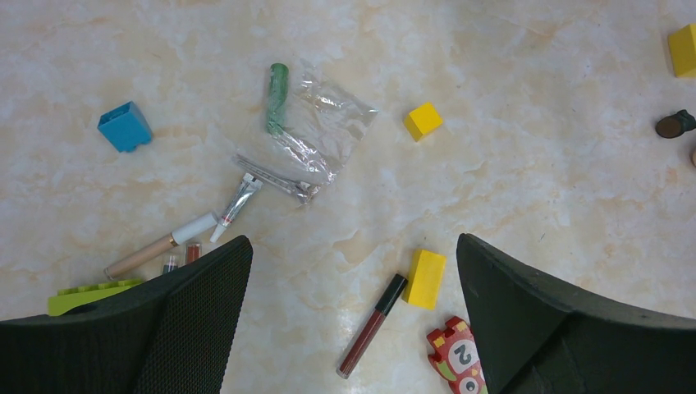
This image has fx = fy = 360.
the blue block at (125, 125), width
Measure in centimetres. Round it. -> 4 centimetres
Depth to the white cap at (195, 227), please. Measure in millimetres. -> 320 millimetres
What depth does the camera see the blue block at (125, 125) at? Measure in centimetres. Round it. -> 31 centimetres
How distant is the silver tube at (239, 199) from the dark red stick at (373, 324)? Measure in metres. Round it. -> 0.17 metres
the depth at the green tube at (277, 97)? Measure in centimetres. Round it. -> 34 centimetres
